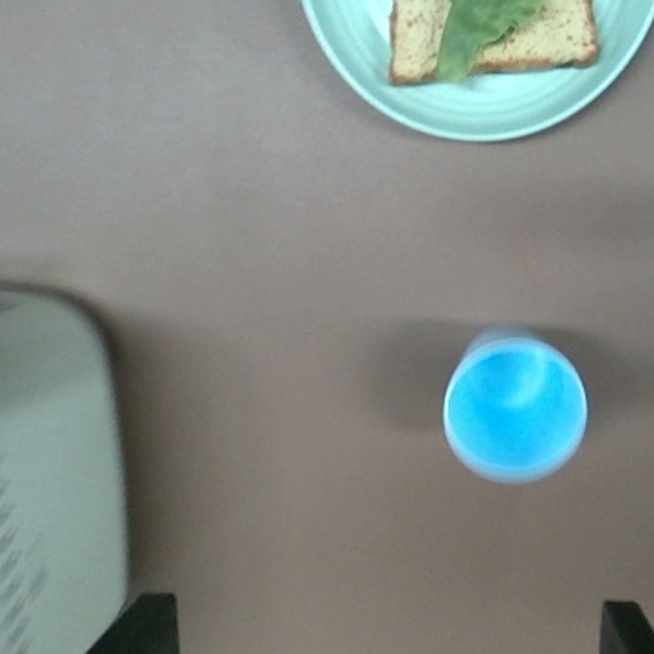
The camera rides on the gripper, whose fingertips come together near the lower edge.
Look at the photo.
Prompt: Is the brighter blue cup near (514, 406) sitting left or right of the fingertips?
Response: right

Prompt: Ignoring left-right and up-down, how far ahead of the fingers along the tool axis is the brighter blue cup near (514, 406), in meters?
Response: roughly 0.305 m

